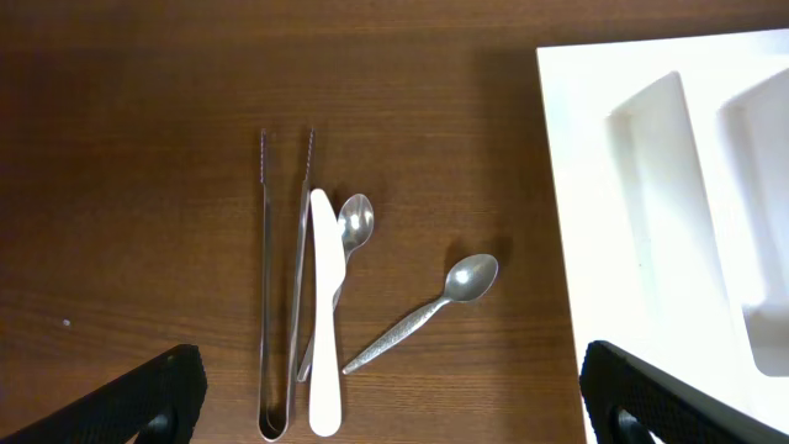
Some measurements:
The spoon at (472, 273) is on the left or the right of the end effector? Tell me briefly.
I'd say right.
How far ahead of the fingertips, in the direction they point, is the white plastic utensil at (329, 253)? A rough figure will do. Tell me briefly.
Close to 19 centimetres.
You're trying to reach the white plastic utensil at (329, 253). Move left or right? Tell me briefly.
left
